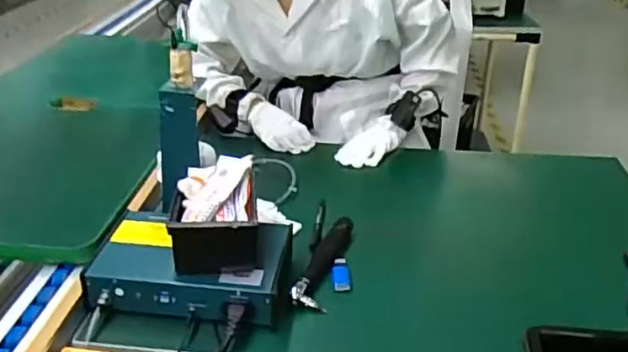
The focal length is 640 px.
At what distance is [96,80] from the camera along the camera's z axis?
1883 millimetres

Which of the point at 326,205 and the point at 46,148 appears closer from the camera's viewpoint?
the point at 326,205

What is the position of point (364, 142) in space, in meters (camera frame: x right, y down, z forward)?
(0.093, -0.063, 1.186)

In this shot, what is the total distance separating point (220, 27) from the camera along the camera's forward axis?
1.242m

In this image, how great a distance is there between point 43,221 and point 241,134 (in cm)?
103.9

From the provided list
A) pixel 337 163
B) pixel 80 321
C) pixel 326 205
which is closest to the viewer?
pixel 80 321

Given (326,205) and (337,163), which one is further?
(337,163)

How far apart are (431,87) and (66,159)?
4.058 ft

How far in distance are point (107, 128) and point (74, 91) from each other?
15.5cm

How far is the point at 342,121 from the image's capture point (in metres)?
1.240

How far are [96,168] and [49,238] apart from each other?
273 millimetres

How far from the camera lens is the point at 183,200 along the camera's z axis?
0.781 m

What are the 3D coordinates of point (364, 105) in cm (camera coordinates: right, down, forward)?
(10.1, -14.0, 125.7)

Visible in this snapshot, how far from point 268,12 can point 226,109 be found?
20.8 cm

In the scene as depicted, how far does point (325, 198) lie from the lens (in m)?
1.039

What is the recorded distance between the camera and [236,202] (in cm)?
80.3

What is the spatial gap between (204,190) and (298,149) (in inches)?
15.96

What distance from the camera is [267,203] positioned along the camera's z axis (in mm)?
999

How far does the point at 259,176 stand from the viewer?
1039mm

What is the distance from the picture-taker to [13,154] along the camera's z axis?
1907 millimetres

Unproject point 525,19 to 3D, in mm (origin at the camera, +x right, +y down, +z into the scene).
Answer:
(708, -524, 2130)

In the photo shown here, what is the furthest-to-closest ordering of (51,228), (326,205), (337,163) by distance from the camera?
(51,228) > (337,163) > (326,205)

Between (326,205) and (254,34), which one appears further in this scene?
(254,34)
